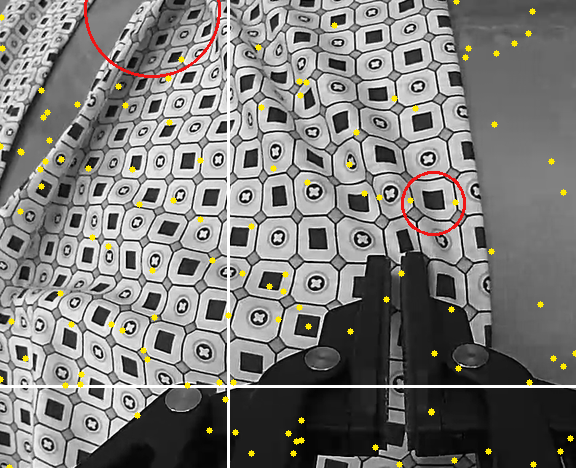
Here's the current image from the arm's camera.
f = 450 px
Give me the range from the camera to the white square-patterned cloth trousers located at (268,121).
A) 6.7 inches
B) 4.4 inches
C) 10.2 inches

A

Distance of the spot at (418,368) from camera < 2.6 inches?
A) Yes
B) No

B

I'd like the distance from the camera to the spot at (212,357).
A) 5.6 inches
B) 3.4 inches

A

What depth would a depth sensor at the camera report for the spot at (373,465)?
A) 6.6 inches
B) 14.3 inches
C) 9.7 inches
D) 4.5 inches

D

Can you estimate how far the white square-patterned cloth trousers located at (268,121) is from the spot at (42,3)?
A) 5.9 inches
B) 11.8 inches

B

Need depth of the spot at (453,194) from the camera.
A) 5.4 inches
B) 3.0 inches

A

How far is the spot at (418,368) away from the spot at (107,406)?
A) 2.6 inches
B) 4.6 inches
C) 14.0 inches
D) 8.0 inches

B

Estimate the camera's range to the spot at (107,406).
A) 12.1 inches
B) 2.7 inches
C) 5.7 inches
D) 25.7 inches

C

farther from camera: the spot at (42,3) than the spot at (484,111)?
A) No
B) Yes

B

